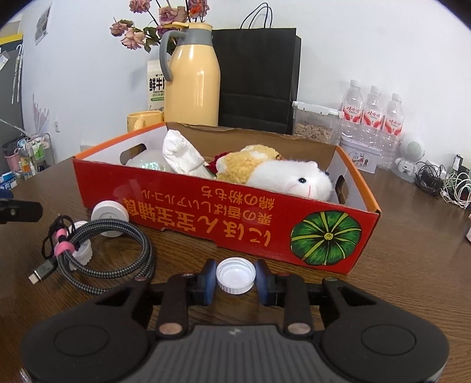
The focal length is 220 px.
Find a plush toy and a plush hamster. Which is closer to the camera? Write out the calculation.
Plush toy: pixel (236, 166), depth ≈ 21.0 cm
Plush hamster: pixel (298, 178), depth ≈ 18.3 cm
Depths: 18.3 < 21.0
Closer to the camera: plush hamster
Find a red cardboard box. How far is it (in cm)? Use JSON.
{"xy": [316, 234], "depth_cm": 16.9}
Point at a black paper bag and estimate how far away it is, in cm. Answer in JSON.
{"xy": [259, 61], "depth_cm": 46.2}
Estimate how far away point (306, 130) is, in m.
0.486
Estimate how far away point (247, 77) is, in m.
0.496
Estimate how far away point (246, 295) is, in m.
0.163
